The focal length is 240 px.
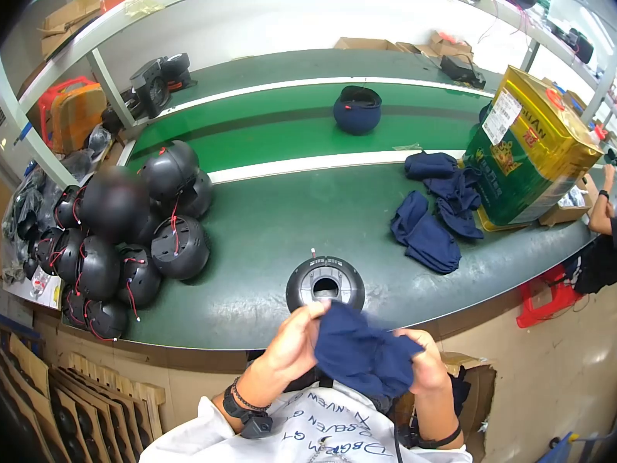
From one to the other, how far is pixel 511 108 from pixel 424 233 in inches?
13.72

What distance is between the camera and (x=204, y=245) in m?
0.437

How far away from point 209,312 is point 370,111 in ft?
2.049

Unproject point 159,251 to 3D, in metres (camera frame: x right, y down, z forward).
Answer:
(-0.305, 0.042, 0.414)

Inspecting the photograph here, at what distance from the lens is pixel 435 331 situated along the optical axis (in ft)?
3.269

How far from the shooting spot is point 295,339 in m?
0.271

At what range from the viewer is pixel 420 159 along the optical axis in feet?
1.693

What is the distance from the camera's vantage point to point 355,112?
55.5 cm

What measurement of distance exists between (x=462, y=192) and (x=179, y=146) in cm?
62.6

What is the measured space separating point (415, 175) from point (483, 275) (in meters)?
0.296

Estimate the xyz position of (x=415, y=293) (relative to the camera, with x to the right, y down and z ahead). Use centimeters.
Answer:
(21.2, 12.7, 42.8)

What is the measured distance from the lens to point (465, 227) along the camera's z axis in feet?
1.495

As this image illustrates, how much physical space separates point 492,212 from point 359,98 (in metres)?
0.477

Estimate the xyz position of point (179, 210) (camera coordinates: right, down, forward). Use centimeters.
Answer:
(-27.4, -4.1, 44.8)

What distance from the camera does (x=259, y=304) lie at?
0.441 m

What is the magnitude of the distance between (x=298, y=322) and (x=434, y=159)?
483 mm

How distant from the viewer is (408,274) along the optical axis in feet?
1.475

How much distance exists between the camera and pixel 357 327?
0.261 meters
